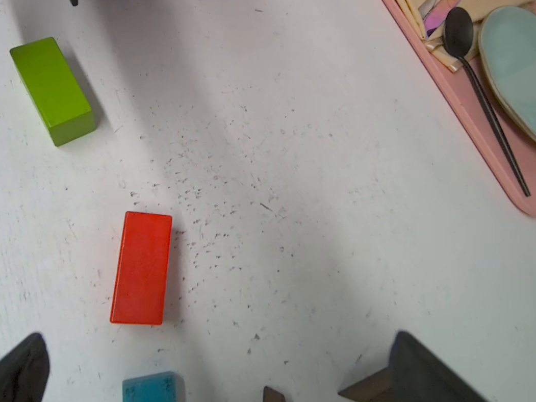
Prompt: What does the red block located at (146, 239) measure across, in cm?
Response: around 2.8 cm

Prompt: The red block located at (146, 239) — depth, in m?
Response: around 0.211 m

